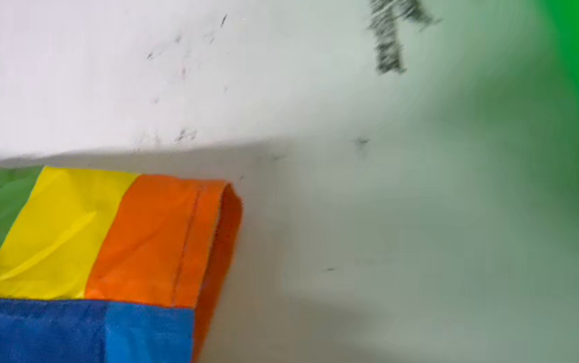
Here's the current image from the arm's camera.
Say whether the surface at (178, 168) sits closer to the lens than the surface at (61, 100) does.
A) Yes B) No
A
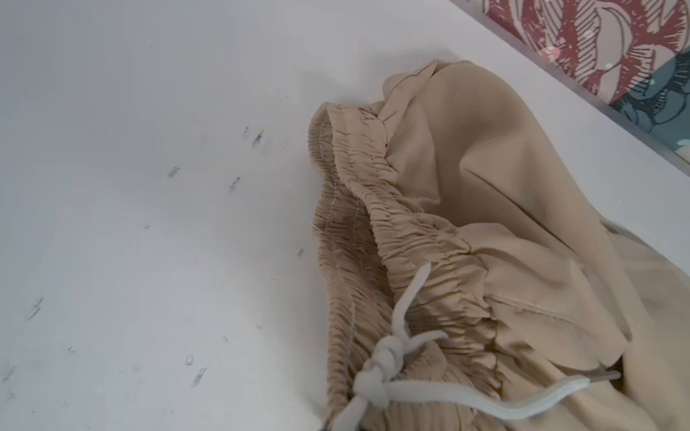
Say whether the surface at (642, 99) sits closer to the lens than the surface at (190, 386) does.
A) No B) Yes
A
